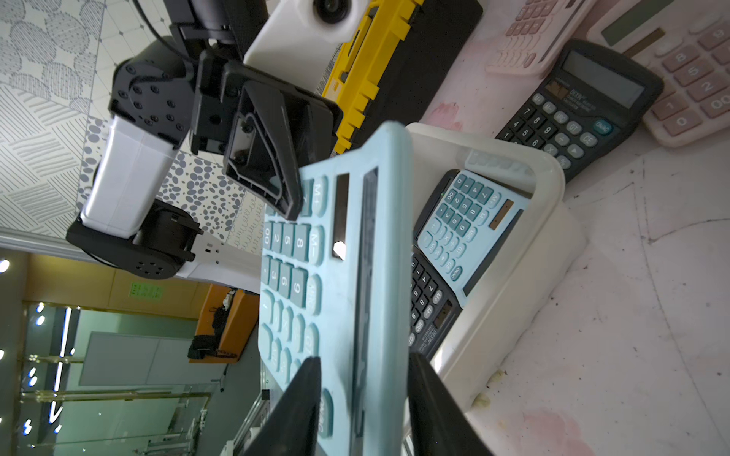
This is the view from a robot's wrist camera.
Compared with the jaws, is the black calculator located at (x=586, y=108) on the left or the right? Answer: Right, no doubt.
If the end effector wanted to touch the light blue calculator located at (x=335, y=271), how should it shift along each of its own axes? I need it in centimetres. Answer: It's 1.2 cm to the left, 2.2 cm up and 2.6 cm forward in the gripper's frame.
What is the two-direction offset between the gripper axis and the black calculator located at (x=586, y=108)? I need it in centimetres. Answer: To line the gripper up with the black calculator located at (x=586, y=108) in its own frame, it should move 23.6 cm to the right and 6.8 cm up.
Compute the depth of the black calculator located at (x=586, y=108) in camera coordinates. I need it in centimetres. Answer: Around 26.9 cm.
